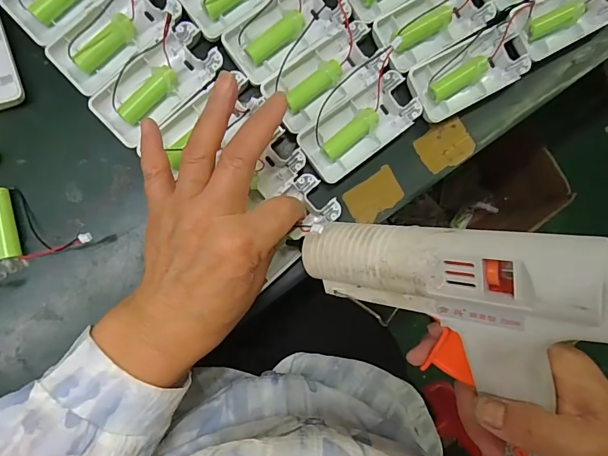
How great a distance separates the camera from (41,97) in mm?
305

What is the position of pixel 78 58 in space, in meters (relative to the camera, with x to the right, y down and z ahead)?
(-0.157, -0.118, 0.294)

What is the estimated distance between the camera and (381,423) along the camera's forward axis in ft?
1.079

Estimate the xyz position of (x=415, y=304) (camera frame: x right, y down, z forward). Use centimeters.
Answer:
(6.5, 4.5, 24.1)

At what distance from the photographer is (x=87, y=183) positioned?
307 millimetres

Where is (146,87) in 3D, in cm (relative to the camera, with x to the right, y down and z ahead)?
(-11.2, -9.9, 29.8)

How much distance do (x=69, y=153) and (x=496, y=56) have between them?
337 millimetres

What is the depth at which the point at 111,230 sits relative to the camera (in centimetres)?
30.8

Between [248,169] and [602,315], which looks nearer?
[602,315]

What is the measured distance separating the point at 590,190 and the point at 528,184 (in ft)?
1.113

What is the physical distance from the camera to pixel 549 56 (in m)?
0.333

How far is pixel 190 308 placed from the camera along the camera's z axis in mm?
240

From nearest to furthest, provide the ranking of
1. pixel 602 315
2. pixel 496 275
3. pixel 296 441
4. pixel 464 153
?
pixel 602 315, pixel 496 275, pixel 296 441, pixel 464 153

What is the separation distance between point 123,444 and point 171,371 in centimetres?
5.0

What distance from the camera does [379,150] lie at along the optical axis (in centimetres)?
31.6

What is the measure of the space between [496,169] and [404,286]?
92.2 cm

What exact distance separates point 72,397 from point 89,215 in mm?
131

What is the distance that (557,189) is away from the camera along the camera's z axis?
32.44 inches

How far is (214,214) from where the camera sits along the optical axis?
23.9 cm

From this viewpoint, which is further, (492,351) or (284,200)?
(284,200)

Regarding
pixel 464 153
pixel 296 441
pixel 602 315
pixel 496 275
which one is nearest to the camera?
pixel 602 315

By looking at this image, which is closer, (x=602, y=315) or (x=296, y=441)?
(x=602, y=315)

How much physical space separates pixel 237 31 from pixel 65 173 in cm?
16.4
